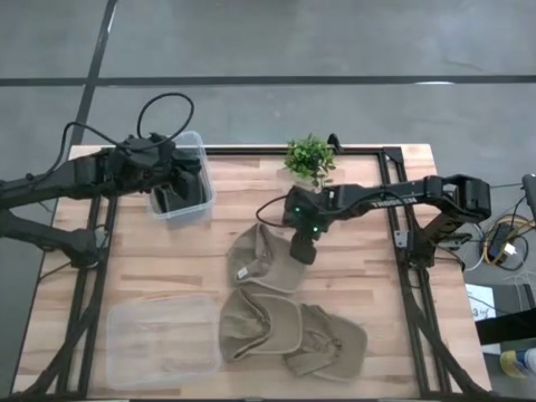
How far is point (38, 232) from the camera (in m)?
0.804
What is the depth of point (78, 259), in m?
0.907
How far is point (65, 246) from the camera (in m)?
0.869
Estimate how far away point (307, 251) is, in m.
0.886
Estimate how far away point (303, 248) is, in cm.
88.7
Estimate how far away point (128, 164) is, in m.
0.626
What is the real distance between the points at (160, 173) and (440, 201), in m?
0.553
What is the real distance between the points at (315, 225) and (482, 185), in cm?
35.8
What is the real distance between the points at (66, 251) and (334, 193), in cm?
67.0
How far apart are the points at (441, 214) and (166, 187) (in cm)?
60.9
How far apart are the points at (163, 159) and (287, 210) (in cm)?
36.0
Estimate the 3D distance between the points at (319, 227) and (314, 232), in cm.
2.7
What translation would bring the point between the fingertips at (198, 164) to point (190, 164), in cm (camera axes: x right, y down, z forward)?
-1.8, 0.0, 0.1
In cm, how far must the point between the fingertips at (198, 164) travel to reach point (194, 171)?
3.6
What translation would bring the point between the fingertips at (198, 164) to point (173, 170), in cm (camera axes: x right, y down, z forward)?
-4.2, 2.0, -8.1
